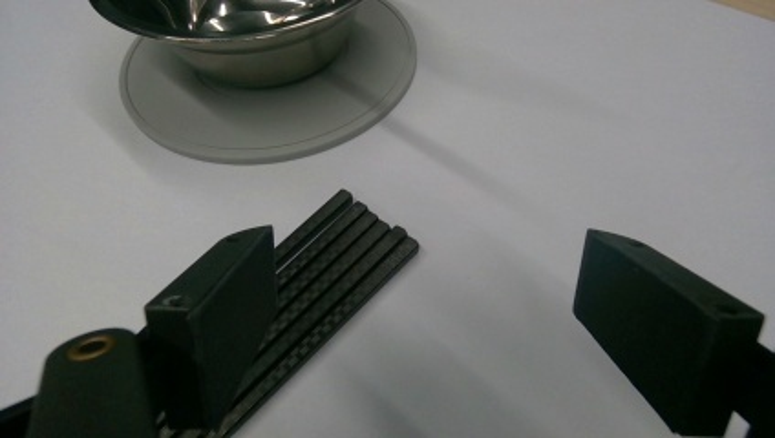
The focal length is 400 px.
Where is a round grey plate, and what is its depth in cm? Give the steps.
Position in the image: (222, 123)
Edges: (130, 113), (415, 65)
Apparent size = sqrt((415 - 130)**2 + (113 - 65)**2) = 289 px
Actual size ~ 14.7 cm
Distance from the camera = focal length * actual size / apparent size = 400 * 14.7 / 289 = 20.3 cm
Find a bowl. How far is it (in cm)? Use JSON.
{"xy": [262, 55], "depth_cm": 17.2}
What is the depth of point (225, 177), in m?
0.178
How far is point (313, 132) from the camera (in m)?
0.188
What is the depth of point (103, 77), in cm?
21.5
